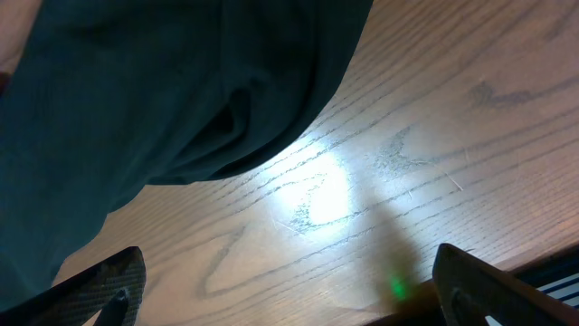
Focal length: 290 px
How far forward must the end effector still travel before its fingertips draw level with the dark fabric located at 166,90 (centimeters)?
Looks like 12.4 cm.
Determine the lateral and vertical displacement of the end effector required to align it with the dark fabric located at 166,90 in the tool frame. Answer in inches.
The alignment correction needed for the dark fabric located at 166,90 in gripper coordinates is 3.2 in to the left and 1.3 in up.
